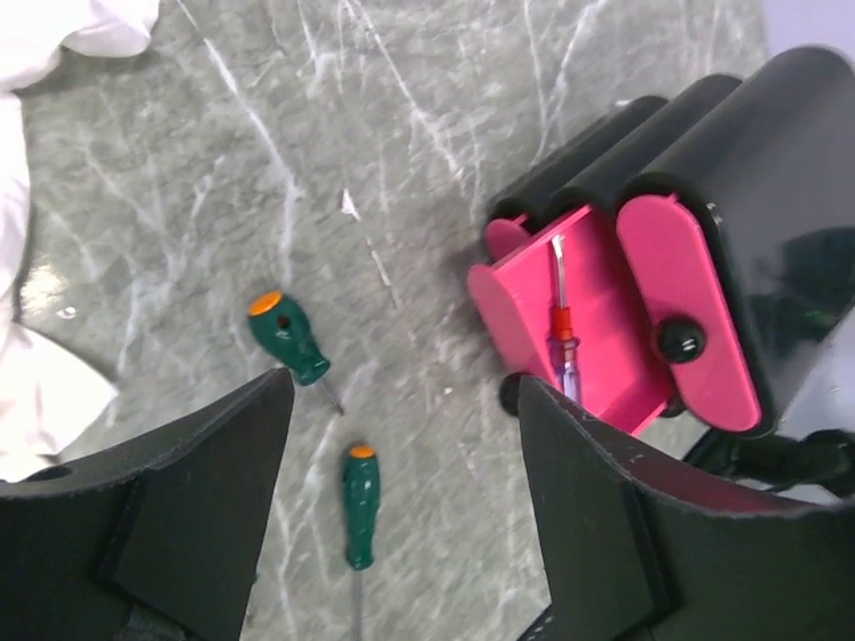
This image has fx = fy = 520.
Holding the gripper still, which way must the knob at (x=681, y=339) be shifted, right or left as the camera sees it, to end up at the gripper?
Left.

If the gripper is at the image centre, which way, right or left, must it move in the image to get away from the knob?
Left.

